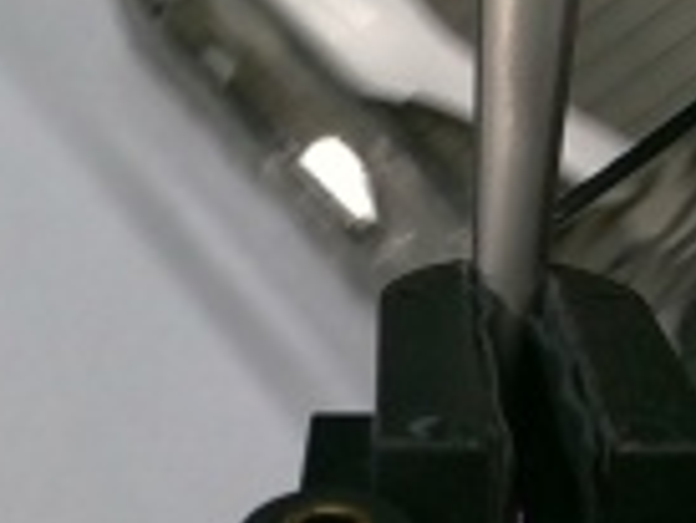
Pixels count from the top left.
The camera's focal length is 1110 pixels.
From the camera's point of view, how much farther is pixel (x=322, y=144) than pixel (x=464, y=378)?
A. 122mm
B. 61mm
A
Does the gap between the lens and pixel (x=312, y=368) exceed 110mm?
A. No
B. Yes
B
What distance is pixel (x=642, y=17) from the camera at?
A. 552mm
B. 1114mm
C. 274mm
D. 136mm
C
